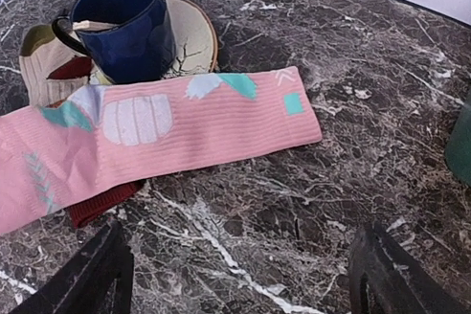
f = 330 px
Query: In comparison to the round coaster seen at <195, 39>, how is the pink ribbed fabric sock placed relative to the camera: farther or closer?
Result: closer
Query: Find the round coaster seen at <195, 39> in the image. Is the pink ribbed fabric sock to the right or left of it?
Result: left
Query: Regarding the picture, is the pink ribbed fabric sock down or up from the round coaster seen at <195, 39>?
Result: down
